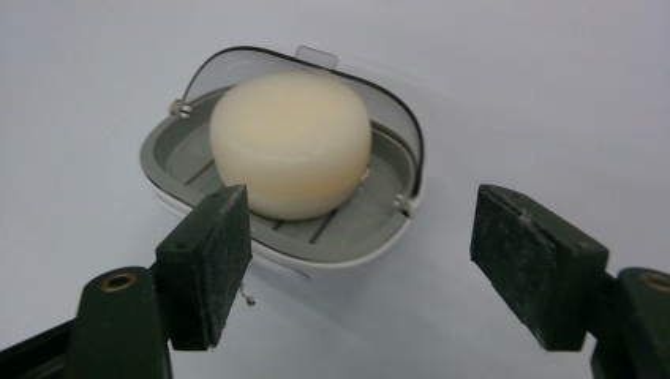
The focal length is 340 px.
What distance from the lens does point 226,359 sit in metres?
0.181

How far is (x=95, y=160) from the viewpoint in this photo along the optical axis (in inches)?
9.41

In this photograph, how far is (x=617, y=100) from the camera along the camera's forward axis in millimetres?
172

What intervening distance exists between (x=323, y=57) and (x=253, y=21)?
2.60 inches

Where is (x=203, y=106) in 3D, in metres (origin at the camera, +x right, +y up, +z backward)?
(-0.069, 0.043, -0.180)

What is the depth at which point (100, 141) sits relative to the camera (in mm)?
243

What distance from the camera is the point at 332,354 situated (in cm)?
17.0

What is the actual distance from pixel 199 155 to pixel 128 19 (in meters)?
0.178

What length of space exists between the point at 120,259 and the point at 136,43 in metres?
0.165

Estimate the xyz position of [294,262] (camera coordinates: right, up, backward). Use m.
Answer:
(-0.017, -0.031, -0.144)

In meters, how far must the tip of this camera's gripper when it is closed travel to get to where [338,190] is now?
0.045

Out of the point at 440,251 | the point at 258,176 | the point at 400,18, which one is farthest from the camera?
the point at 400,18

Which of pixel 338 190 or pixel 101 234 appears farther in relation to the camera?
pixel 101 234

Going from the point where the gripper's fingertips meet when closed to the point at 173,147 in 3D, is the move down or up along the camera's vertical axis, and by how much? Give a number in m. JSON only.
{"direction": "up", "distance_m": 0.028}

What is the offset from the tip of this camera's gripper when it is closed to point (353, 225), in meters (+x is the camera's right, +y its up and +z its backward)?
(0.000, -0.010, -0.046)

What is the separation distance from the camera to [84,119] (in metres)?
0.252

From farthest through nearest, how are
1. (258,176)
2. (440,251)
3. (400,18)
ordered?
(400,18) > (440,251) > (258,176)

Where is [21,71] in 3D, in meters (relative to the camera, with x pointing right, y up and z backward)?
(-0.260, 0.098, -0.284)

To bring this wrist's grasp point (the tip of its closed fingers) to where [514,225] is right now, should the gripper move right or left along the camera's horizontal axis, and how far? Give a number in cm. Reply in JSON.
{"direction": "right", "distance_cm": 3.3}

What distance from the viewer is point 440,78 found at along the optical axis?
7.76 inches

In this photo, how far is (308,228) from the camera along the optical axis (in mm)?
160

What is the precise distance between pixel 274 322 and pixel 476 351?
0.100 meters

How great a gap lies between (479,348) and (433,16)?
186 millimetres

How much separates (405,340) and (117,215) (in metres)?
0.192

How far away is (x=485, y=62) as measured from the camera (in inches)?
7.62

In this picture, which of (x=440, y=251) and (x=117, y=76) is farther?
(x=117, y=76)

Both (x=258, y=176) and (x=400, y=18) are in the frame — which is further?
(x=400, y=18)
